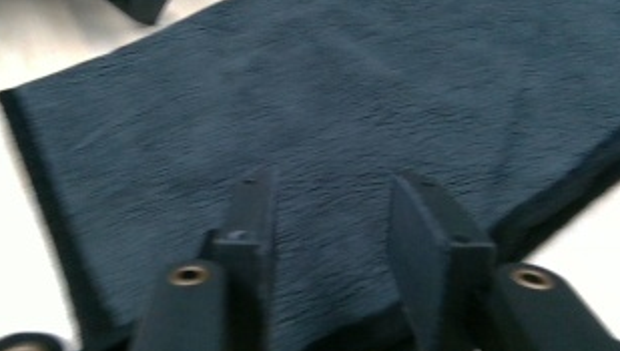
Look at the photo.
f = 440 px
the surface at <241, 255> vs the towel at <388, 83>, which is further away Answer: the towel at <388, 83>
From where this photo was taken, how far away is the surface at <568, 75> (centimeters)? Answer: 18.5 centimeters
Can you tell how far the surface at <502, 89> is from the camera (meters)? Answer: 0.183 meters
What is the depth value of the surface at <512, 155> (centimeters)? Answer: 16.4 centimeters
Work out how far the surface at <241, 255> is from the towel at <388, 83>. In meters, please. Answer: 0.137 meters
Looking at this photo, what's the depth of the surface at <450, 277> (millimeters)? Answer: 72 millimeters
